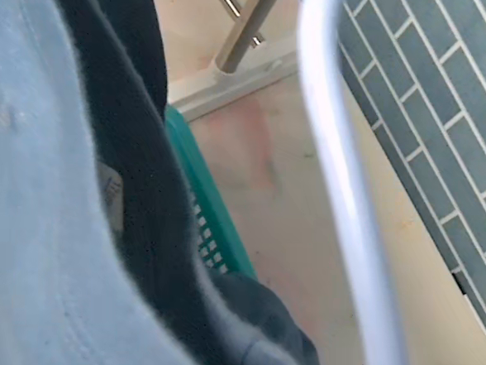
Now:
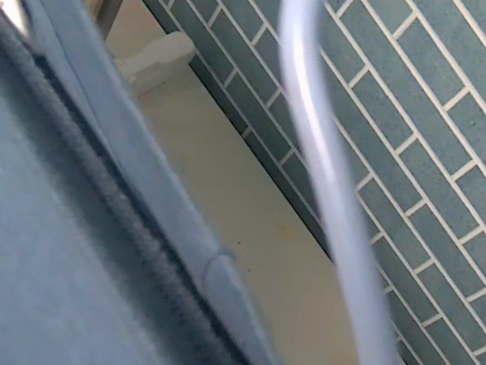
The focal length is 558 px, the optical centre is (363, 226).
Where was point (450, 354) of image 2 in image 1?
out of view
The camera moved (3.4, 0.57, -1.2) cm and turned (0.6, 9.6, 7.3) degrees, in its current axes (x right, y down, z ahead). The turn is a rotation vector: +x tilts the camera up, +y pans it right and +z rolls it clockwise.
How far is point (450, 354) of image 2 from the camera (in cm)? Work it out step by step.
Match in image 1: out of view, so can't triangulate
Estimated depth ~ 74.6 cm
